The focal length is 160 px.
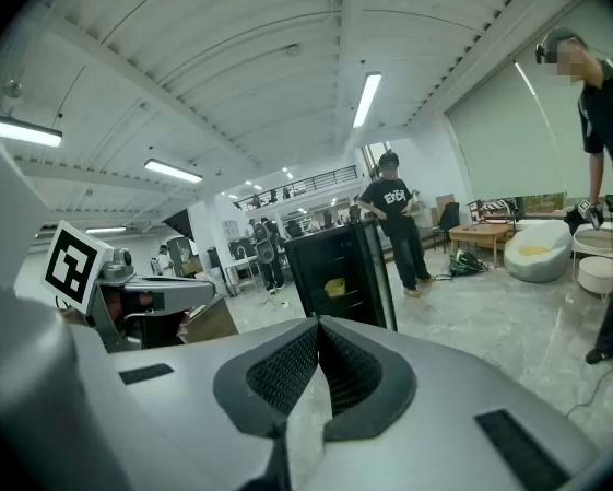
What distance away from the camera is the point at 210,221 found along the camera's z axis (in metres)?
4.132

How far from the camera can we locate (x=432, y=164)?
110.73 inches

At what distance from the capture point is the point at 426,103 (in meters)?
2.085

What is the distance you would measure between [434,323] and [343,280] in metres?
1.015

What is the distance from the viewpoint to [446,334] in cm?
98.5

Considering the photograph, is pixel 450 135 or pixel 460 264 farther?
pixel 450 135

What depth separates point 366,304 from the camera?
0.878 metres

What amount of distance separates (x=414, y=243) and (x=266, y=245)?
2.493 m

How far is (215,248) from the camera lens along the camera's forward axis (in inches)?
171.98

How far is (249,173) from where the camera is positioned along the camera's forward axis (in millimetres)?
3781

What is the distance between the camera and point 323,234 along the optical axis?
0.813 meters

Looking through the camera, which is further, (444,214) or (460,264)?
(444,214)

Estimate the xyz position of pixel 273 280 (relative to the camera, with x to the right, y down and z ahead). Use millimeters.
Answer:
(-667, 711, 3319)

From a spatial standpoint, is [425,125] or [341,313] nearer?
[341,313]

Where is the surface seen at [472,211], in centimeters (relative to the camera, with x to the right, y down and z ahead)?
(279.3, -54.4, 199.2)

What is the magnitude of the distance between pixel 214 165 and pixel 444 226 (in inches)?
186.10

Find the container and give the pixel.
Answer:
(334, 284)

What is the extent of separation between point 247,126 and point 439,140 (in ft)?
11.797
